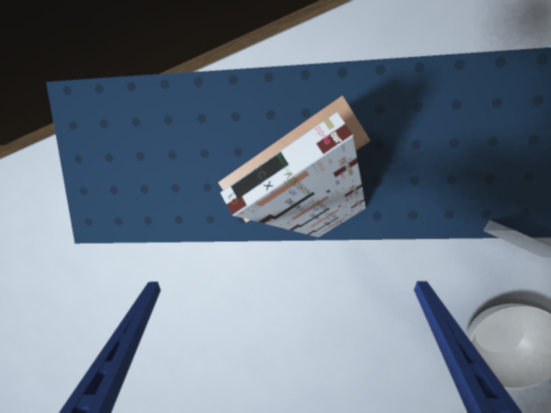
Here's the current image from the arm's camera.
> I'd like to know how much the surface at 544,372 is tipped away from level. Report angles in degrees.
74 deg
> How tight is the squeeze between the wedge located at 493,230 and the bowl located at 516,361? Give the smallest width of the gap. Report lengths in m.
0.062 meters
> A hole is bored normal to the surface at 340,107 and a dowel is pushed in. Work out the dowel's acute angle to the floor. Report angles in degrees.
90 deg
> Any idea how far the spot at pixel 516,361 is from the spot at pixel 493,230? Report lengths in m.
0.185 meters
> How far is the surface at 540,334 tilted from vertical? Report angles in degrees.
42 deg
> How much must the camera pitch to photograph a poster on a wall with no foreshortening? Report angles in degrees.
78 deg
